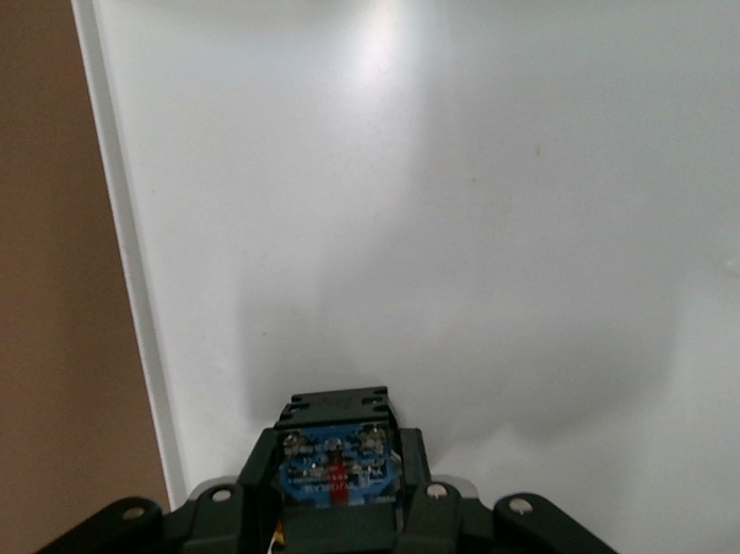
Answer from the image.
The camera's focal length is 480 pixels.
- Give me the range from the camera to the white drawer floor located at x=466, y=168.
- 0.15 m.
- Roughly how far is the white drawer floor located at x=466, y=168 from the spot at x=686, y=443 in the actual scene?
- 0.11 m.
- Work out how far the spot at x=53, y=238 is from the camera's viewpoint.
- 0.16 m.
